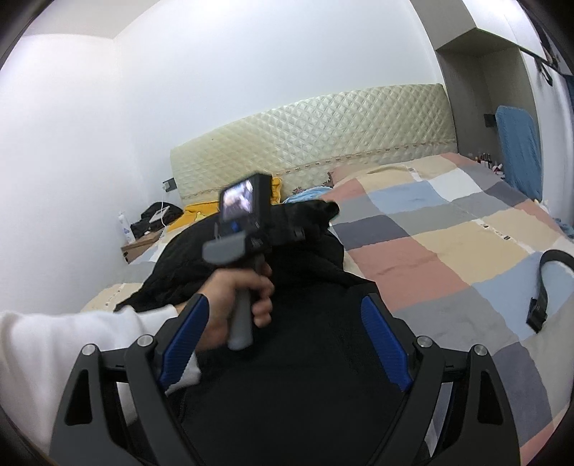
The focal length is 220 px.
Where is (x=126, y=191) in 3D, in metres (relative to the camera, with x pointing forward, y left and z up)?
(1.342, 1.215, 0.346)

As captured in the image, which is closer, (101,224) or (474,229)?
(474,229)

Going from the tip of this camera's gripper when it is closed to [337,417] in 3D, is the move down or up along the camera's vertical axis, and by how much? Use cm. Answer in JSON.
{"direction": "down", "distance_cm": 14.3}

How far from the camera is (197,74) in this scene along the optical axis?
3.449 feet

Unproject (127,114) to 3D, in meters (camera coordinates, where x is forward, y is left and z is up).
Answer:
(1.220, 1.256, 0.982)

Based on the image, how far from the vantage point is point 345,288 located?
361 mm

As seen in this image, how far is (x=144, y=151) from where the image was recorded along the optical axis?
53.18 inches

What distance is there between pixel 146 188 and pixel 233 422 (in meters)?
1.804

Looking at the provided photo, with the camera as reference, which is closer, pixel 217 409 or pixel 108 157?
pixel 217 409

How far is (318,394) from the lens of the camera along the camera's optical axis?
0.637ft

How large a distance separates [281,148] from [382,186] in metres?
0.586

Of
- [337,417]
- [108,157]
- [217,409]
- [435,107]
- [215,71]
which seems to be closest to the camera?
[337,417]

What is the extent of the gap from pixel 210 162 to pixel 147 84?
910mm

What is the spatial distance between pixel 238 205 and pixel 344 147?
3.096 ft

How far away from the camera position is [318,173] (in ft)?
3.678

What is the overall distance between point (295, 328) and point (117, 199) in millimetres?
1619

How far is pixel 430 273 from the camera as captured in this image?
1.205 ft

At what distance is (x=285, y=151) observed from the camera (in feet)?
3.647

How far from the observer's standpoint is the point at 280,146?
1.107 m

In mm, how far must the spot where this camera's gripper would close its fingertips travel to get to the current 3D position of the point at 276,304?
243

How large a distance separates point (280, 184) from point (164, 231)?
75.9 centimetres

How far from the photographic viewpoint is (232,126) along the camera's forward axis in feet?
3.648

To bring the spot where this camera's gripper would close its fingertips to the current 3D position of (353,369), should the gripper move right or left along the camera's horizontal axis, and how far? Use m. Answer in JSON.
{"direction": "right", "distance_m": 0.079}

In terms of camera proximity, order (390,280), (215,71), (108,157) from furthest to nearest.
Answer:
1. (108,157)
2. (215,71)
3. (390,280)

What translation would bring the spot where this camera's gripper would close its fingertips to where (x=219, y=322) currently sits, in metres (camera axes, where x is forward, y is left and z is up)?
(0.093, 0.074, -0.056)

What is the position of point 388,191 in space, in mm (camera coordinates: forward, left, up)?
(743, -381, 170)

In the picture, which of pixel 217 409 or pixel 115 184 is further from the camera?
pixel 115 184
